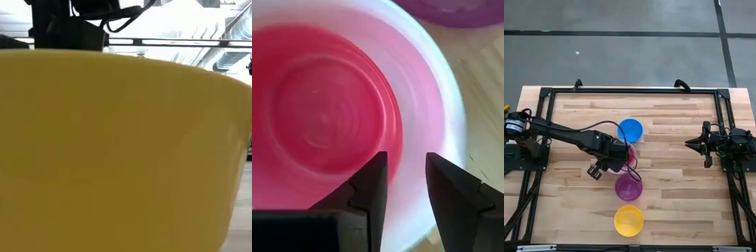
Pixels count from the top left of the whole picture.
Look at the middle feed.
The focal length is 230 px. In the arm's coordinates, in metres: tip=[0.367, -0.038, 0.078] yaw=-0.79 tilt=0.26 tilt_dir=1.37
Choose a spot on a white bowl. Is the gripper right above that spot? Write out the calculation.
White bowl: at (438, 103)
Going straight down, the gripper lands at: (413, 145)
Gap right in the image: about 0.015 m
Gap up in the image: about 0.029 m
Image right, in the arm's axes = (cos(yaw), sin(yaw)) = (cos(-0.79), sin(-0.79)) = (0.704, -0.710)
Image up, in the arm's axes = (-sin(yaw), cos(yaw)) = (0.710, 0.704)
Move = gap right * image right + gap up * image up = 0.015 * (0.704, -0.710) + 0.029 * (0.710, 0.704) = (0.031, 0.010) m
Goal = tip + move = (0.367, -0.038) + (0.031, 0.010) = (0.398, -0.028) m
Distance to move = sqrt(0.031^2 + 0.010^2) = 0.033 m
Lined up (within 0.02 m)? 0.033 >= 0.02, so no
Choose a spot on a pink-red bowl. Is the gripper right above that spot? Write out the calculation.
Pink-red bowl: at (312, 118)
Going straight down, the gripper lands at: (413, 145)
Gap right in the image: about -0.079 m
Gap up in the image: about 0.016 m
Image right, in the arm's axes = (cos(yaw), sin(yaw)) = (cos(-0.79), sin(-0.79)) = (0.704, -0.710)
Image up, in the arm's axes = (-sin(yaw), cos(yaw)) = (0.710, 0.704)
Move = gap right * image right + gap up * image up = -0.079 * (0.704, -0.710) + 0.016 * (0.710, 0.704) = (-0.044, 0.067) m
Goal = tip + move = (0.367, -0.038) + (-0.044, 0.067) = (0.323, 0.029) m
Distance to move = sqrt((-0.044)^2 + 0.067^2) = 0.080 m
Lined up (within 0.02 m)? 0.080 >= 0.02, so no
